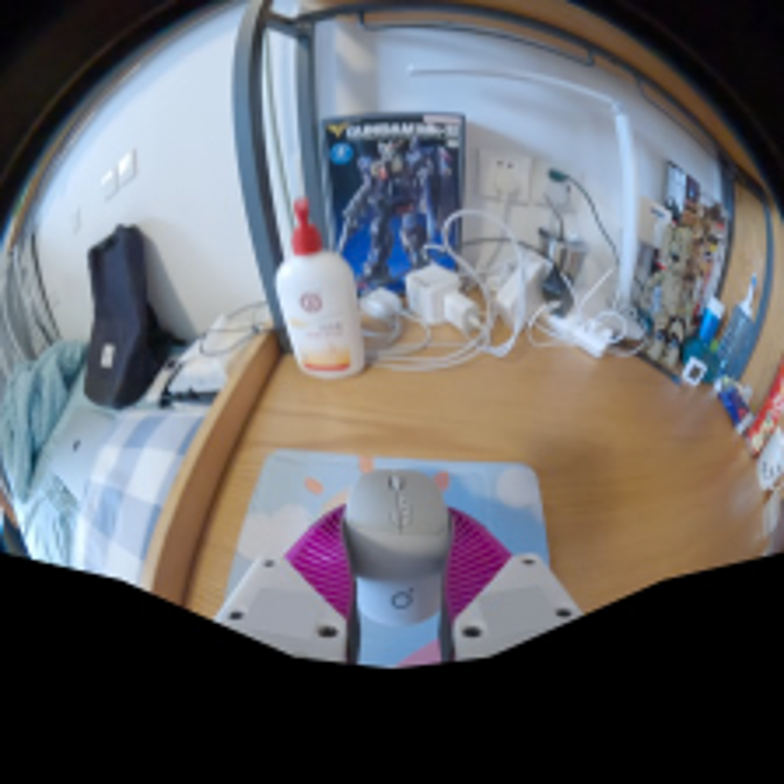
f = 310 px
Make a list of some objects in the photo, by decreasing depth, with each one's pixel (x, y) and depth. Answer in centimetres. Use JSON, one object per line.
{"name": "white power adapter", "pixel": [379, 302], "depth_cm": 44.0}
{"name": "white power adapter", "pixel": [428, 285], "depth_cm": 39.4}
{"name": "white charging cable", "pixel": [484, 330], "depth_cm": 38.0}
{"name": "white power adapter", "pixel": [463, 313], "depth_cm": 37.7}
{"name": "white wall socket", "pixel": [516, 169], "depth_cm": 35.1}
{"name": "white power strip", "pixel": [593, 337], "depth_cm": 34.9}
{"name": "Gundam model kit box", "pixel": [393, 180], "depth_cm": 33.9}
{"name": "white power adapter", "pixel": [523, 295], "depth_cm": 33.3}
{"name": "white lotion pump bottle", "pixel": [320, 309], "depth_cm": 28.5}
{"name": "blue mouse pad", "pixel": [292, 491], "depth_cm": 25.8}

